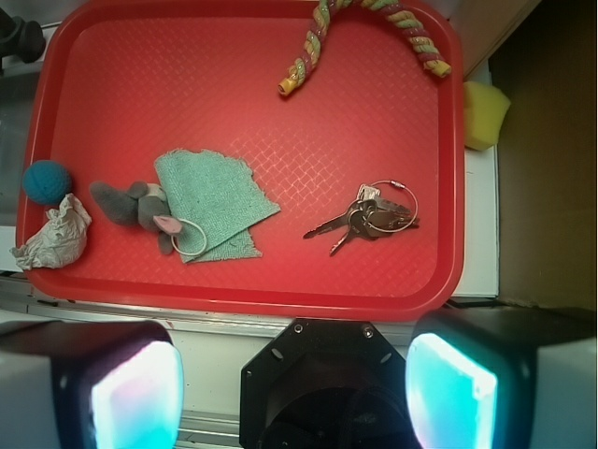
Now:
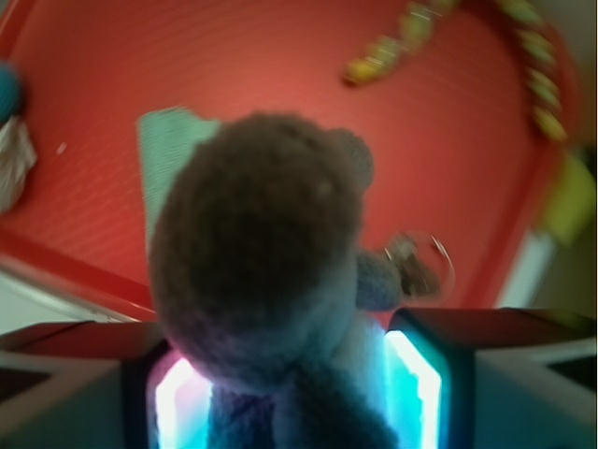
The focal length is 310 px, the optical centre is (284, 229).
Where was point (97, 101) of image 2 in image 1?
[122, 167]
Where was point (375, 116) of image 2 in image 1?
[310, 112]
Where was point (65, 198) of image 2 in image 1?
[117, 239]
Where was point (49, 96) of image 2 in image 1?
[89, 175]
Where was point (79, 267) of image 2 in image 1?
[138, 286]
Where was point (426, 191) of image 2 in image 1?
[368, 148]
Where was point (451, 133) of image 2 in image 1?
[370, 103]
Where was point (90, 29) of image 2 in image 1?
[105, 124]
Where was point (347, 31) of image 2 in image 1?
[271, 66]
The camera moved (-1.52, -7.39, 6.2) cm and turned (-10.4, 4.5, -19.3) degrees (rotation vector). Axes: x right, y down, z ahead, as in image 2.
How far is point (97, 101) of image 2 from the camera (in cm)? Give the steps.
In image 1: (122, 167)
Lens distortion: too large to triangulate
Depth by eye ≈ 19.5 cm
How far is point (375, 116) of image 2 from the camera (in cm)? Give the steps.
In image 1: (310, 112)
Lens distortion: small
Without the rotation = (310, 112) rotated by (10.4, -4.5, 19.3) degrees = (337, 58)
Shift in y = 58 - 116 = -58 px
Pixels from centre = 58 - 229 = -171 px
Depth = (focal length * move down - pixels from centre * move ahead) / shift = (310 * (-7.39) - (-171) * 6.2) / (-58) = (-2290.9 - (-1060.2)) / (-58) = -1230.7 / (-58) = 21.2 cm
